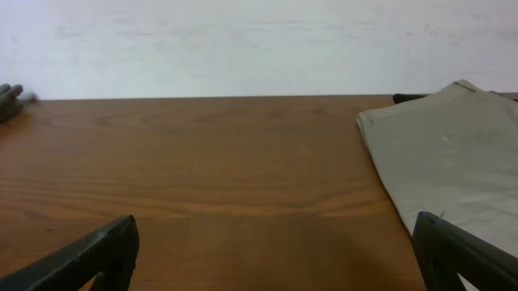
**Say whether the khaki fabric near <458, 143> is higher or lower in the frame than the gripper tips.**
Higher

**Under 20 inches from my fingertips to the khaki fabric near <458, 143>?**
Yep

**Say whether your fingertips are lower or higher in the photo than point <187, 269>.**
Higher

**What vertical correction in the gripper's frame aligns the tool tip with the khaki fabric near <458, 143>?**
Down 4.1 inches

